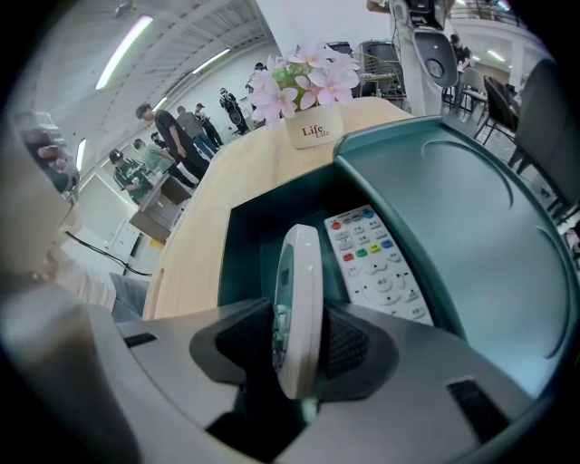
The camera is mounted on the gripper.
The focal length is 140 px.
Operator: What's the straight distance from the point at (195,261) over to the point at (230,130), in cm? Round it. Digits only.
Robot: 520
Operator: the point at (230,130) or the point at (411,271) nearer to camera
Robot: point at (411,271)
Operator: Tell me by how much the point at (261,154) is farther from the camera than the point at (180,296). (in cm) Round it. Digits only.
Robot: 16
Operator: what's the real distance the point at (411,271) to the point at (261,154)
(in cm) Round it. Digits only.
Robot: 39
